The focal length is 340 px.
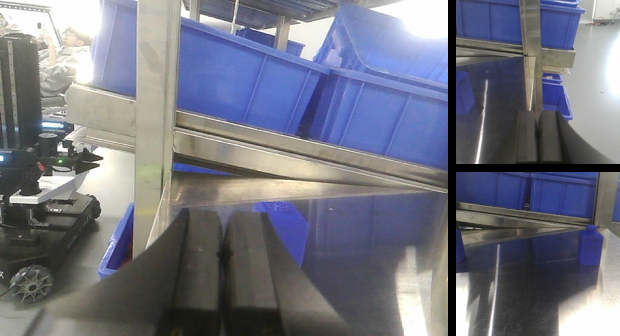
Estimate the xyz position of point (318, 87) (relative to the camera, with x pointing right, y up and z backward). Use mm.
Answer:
(215, 135, -724)

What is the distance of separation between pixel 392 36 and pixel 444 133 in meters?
0.35

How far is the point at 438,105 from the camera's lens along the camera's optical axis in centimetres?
67.6

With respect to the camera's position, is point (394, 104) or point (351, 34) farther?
point (351, 34)

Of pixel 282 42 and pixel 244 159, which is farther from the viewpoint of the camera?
pixel 282 42

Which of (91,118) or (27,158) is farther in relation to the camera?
(27,158)

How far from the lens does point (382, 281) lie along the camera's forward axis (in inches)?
14.46

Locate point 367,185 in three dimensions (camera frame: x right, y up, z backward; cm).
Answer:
(28.6, -6.3, -65.2)

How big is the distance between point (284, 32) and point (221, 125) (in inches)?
25.55

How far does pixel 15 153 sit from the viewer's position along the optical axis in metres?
1.16

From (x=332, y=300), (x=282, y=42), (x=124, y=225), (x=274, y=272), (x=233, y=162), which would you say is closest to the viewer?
(x=274, y=272)

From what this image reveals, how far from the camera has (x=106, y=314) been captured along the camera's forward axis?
60mm

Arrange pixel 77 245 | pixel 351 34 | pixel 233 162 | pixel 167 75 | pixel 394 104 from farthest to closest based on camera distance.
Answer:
1. pixel 77 245
2. pixel 351 34
3. pixel 394 104
4. pixel 233 162
5. pixel 167 75

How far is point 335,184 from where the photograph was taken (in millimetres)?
636

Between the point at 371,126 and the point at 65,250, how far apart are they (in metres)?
1.31

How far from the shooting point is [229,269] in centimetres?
8.4

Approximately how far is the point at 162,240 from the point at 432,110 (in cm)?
74.0

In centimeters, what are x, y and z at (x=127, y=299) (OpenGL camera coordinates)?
(-1.7, -2.8, -6.6)

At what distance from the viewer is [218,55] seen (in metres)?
0.66

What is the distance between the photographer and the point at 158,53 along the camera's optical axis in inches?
21.39

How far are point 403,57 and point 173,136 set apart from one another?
0.71 metres

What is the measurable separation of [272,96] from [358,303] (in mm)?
457

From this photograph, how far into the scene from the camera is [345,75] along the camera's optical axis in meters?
0.65
